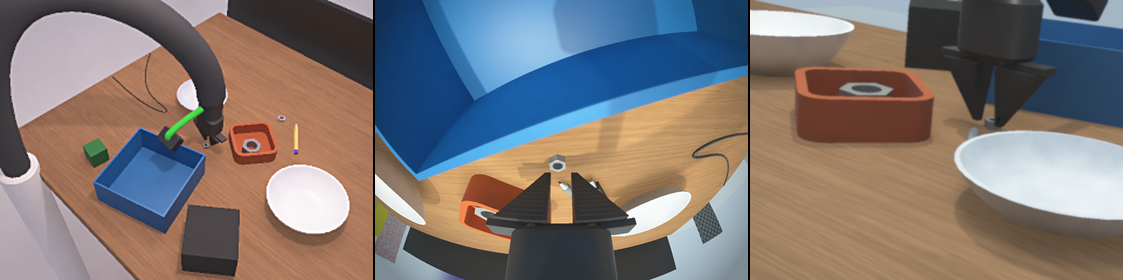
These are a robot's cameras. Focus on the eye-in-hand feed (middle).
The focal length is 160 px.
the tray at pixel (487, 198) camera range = 12.4 cm
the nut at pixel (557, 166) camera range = 13.0 cm
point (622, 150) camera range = 12.5 cm
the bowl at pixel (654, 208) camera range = 20.0 cm
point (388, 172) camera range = 9.7 cm
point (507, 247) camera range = 34.7 cm
